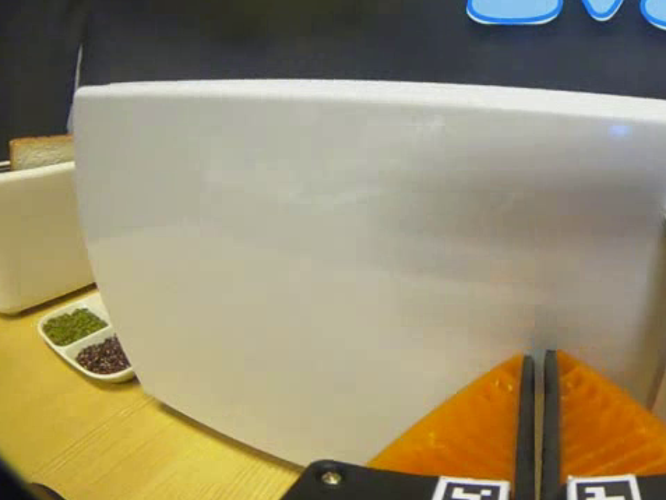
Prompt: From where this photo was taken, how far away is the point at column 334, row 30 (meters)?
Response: Close to 0.512 metres.

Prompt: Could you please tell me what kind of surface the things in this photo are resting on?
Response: A light wooden tabletop.

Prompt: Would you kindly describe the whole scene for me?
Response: A large, smooth white object with a boxy shape fills most of the view, standing on a light wooden surface against a dark background. To its left are a cream-coloured toaster with bread in it and a small white divided dish holding green and dark reddish beans or grains. The orange and black fingers of a gripper reach in from the lower right.

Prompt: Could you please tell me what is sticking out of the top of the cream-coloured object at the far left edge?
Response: It is a slice of bread.

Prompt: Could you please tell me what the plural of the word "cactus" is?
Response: The plural of "cactus" is "cacti", although "cactuses" is also accepted.

